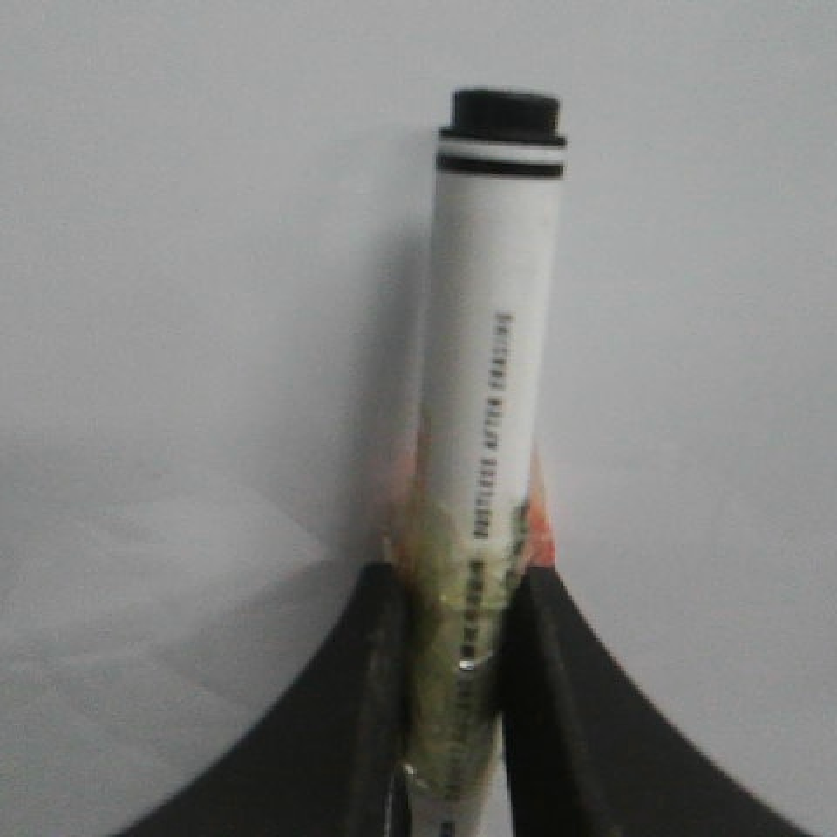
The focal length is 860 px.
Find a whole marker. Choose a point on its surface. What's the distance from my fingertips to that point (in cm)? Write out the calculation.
Where the fingertips would meet: pixel (458, 628), depth ≈ 11.6 cm
Whole marker: pixel (501, 152), depth ≈ 8.8 cm
Ahead = object depth - fingertip depth = 8.8 - 11.6 = -2.8 cm
Right of the fingertips ≈ 0.4 cm
Down from the fingertips ≈ -5.7 cm
Total distance = √(ahead² + right² + down²) = √((-2.8)² + 0.4² + (-5.7)²) = 6.4 cm
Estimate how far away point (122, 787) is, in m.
0.137
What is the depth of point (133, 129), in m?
0.099
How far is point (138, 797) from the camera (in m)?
0.139
